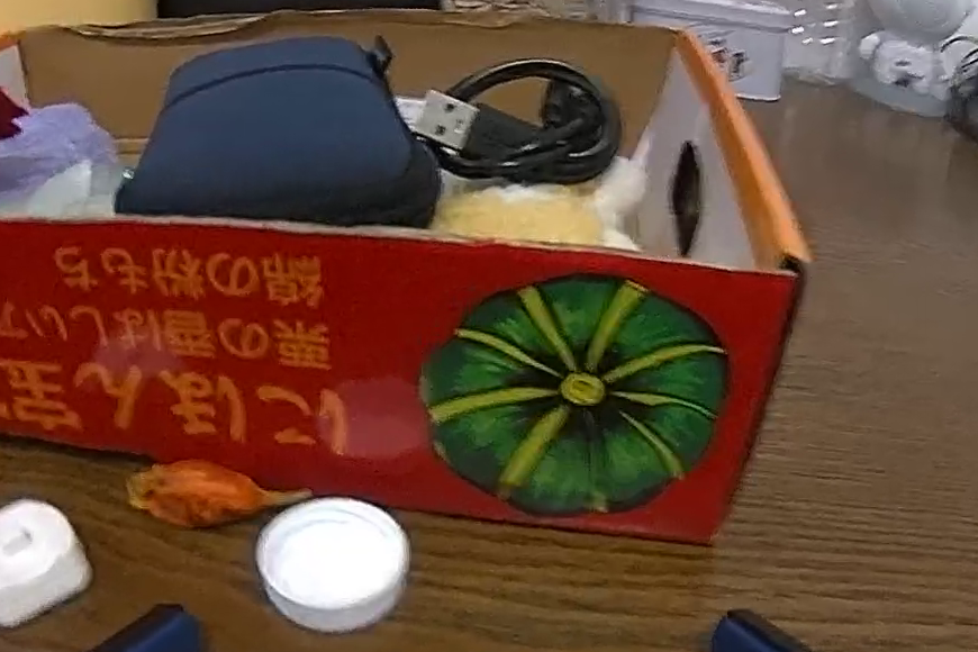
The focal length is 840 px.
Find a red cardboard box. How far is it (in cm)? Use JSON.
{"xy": [498, 381], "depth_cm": 16.1}
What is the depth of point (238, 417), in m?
0.177
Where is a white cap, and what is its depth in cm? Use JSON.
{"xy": [329, 559], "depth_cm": 16.6}
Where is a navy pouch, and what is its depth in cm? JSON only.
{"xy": [286, 127], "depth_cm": 17.8}
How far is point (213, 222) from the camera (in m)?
0.147
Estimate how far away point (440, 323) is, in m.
0.154
